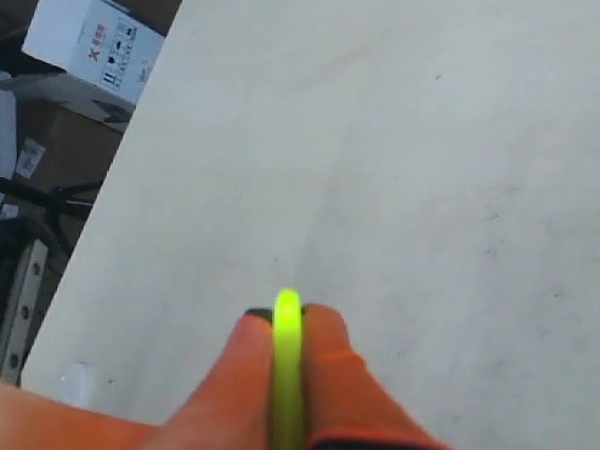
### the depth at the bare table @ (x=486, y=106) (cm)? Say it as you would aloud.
forty-two centimetres

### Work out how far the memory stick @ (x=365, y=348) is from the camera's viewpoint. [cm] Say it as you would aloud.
memory stick not visible

